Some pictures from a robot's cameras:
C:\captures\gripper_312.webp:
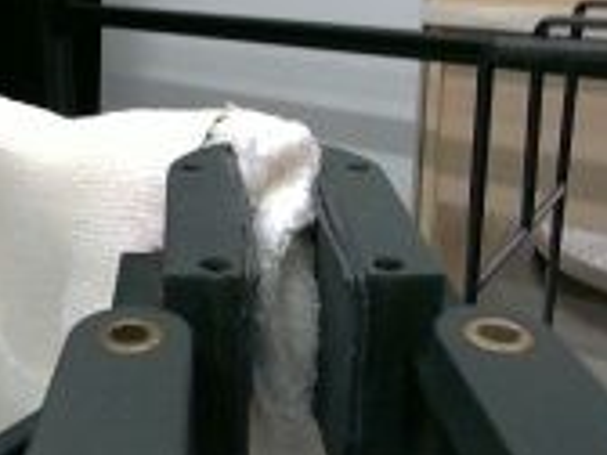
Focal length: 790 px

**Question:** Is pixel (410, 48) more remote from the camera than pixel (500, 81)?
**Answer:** no

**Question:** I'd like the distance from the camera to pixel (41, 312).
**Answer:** 128 millimetres

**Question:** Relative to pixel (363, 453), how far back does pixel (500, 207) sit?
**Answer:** 1478 millimetres

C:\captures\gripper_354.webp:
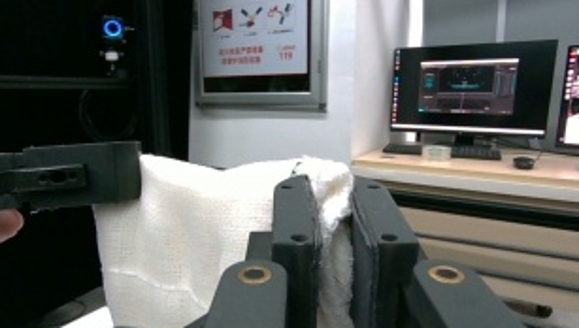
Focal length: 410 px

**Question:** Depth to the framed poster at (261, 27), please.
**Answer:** 1628 millimetres

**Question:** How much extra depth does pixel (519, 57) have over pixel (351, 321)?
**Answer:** 1469 millimetres

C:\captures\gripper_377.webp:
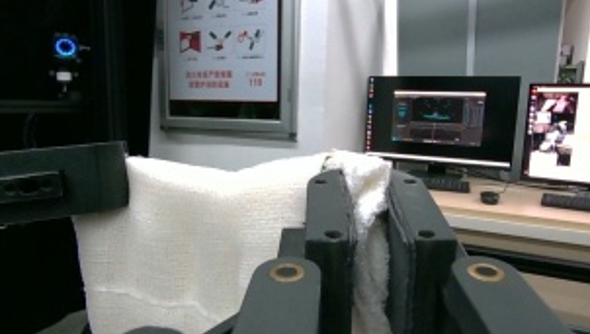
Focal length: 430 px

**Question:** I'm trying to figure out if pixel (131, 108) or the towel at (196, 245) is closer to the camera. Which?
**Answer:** the towel at (196, 245)

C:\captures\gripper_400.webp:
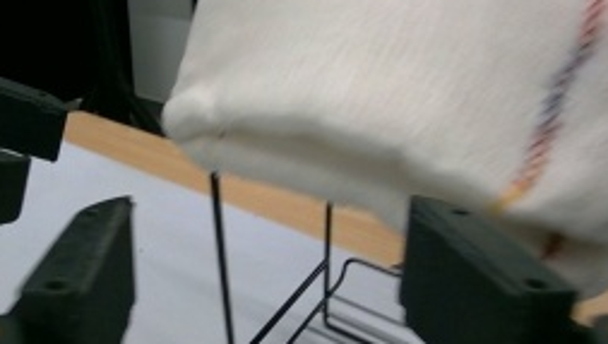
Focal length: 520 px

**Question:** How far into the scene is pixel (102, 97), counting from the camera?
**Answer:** 1630 millimetres

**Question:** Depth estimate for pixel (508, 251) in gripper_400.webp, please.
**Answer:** 86 millimetres

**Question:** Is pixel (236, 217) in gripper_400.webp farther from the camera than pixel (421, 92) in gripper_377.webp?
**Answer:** no

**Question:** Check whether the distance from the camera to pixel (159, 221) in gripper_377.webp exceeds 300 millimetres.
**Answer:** no

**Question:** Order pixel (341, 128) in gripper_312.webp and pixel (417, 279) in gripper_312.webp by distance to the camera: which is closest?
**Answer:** pixel (417, 279) in gripper_312.webp

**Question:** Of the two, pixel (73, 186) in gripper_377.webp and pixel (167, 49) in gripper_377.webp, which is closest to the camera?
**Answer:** pixel (73, 186) in gripper_377.webp

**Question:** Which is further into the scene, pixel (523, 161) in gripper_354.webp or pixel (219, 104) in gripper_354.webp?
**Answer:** pixel (219, 104) in gripper_354.webp

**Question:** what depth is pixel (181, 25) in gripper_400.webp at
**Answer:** 1775 millimetres

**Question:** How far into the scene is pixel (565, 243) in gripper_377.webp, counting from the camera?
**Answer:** 1159 millimetres

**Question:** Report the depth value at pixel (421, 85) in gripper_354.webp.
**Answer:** 1780 millimetres

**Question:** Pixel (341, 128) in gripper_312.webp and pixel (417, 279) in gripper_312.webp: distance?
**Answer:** 1573 millimetres

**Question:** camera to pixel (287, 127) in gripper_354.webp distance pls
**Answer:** 1640 millimetres

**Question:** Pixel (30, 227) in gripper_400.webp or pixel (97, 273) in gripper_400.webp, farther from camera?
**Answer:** pixel (30, 227) in gripper_400.webp

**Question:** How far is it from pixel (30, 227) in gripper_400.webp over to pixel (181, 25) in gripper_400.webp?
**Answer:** 1420 millimetres

